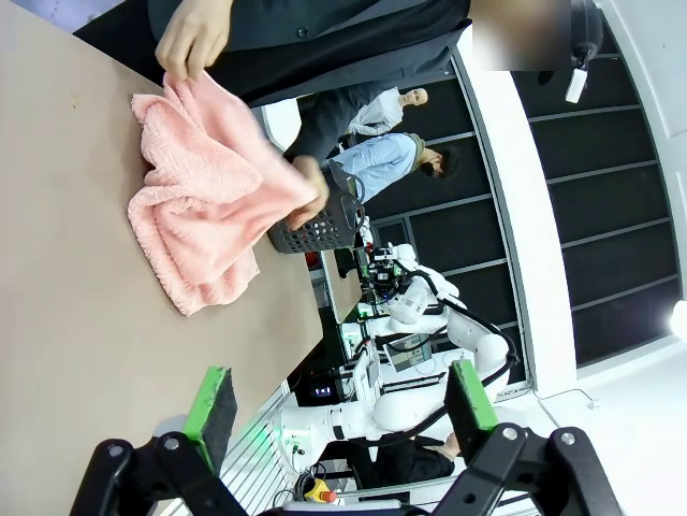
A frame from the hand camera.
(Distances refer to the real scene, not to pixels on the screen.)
| direct distance the spot at (266, 209)–the spot at (640, 195) | 547.8 cm |
| estimated depth of the spot at (561, 300) | 437.4 cm |
| distance camera to the spot at (640, 195) | 411.6 cm |
| the spot at (266, 209) depth value | 65.1 cm |
